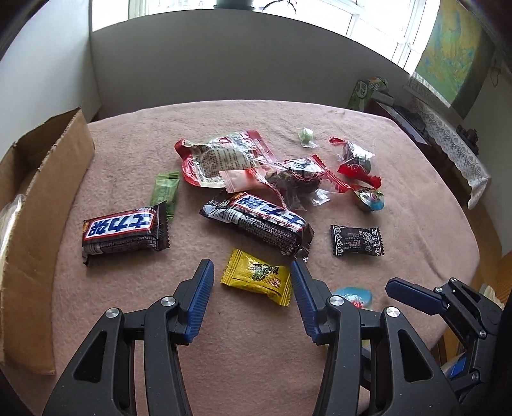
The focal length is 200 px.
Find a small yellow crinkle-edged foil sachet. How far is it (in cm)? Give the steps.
Location: (258, 277)
Edges: (254, 293), (266, 262)
Apparent span = sqrt((266 - 254)^2 + (293 - 262)^2) = 33 px
Real span: about 2.2 cm
Depth = focal length * real span / apparent span = 200 * 2.2 / 33 = 13.3 cm
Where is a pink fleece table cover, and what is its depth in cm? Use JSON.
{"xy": [416, 250], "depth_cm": 16.3}
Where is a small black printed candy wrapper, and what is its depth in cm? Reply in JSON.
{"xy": [357, 241], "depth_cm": 14.8}
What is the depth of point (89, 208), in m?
0.139
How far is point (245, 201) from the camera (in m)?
0.150
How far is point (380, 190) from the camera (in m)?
0.209
